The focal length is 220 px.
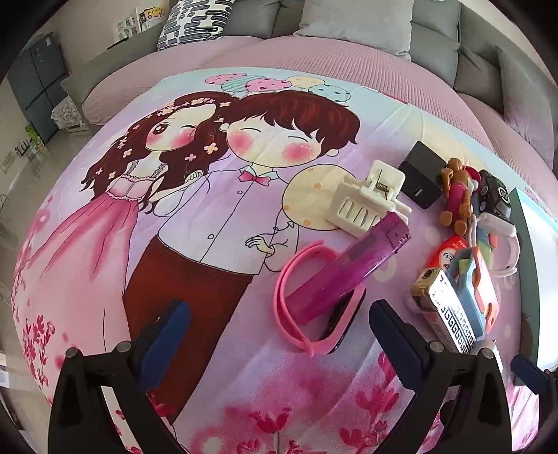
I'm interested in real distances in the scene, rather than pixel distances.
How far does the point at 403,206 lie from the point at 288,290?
8.8cm

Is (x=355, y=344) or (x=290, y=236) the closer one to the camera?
(x=355, y=344)

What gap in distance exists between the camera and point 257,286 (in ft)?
0.418

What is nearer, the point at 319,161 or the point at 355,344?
the point at 355,344

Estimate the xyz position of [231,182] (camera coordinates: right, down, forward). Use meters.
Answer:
(-0.038, -0.046, 0.165)

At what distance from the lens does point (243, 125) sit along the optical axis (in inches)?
7.50

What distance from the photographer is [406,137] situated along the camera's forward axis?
190mm

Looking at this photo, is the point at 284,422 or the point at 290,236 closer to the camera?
the point at 284,422

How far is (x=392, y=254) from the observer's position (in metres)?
0.104

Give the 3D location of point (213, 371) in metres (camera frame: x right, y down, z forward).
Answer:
(-0.037, 0.075, 0.103)

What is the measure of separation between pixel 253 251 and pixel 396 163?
154 mm

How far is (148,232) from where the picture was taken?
14.2cm

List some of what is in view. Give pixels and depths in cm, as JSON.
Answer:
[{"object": "purple lighter", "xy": [345, 269], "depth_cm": 10.7}]

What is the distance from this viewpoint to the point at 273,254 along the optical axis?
5.39 inches

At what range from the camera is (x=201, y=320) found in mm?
117

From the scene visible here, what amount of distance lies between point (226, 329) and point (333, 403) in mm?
77

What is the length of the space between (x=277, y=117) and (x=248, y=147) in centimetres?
5.2

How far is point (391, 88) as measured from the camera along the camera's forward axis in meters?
0.280
